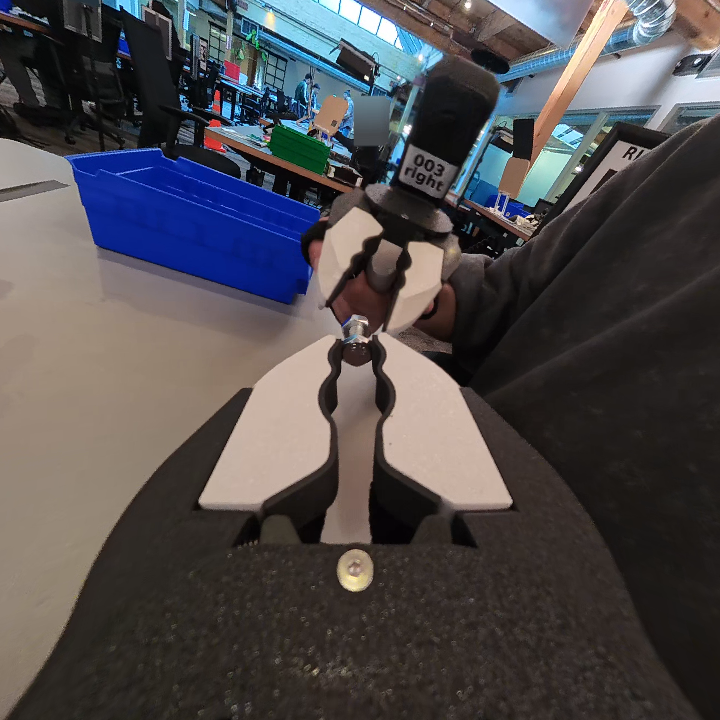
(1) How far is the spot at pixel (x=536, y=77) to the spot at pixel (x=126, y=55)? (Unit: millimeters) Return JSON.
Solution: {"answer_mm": 5591}
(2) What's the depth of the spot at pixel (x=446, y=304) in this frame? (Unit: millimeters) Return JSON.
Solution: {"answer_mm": 404}
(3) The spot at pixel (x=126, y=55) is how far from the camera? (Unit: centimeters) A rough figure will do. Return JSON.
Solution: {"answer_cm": 294}
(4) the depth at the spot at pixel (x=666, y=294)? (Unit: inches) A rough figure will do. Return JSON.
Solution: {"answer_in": 9}
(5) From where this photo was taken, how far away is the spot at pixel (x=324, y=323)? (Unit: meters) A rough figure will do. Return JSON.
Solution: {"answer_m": 0.46}
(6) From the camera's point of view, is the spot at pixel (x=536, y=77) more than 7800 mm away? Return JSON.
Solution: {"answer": false}
